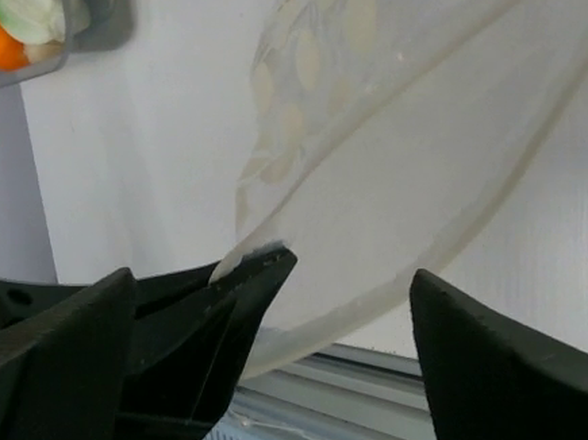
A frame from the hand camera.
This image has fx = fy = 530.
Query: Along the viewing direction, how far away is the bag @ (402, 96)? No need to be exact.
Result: Around 14 inches.
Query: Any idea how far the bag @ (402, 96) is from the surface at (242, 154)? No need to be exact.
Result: Around 6 inches.
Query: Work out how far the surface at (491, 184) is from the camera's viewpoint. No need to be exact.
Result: Around 13 inches.
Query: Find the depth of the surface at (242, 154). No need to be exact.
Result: Around 18 inches.
